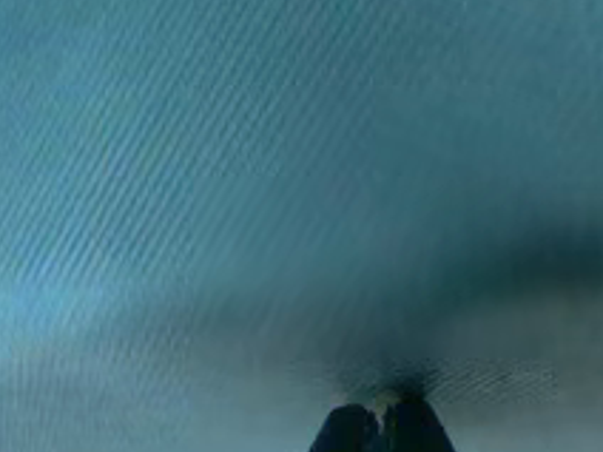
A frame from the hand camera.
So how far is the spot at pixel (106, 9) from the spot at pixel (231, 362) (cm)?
It's about 4.1 centimeters.
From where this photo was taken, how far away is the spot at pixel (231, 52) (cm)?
Its depth is about 9.1 centimeters.
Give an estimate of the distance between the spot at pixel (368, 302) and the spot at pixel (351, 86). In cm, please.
Roughly 2.5 centimeters in a straight line.
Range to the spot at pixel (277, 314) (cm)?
That's 10.2 centimeters.
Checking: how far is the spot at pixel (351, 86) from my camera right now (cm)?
9.2 centimeters from the camera.
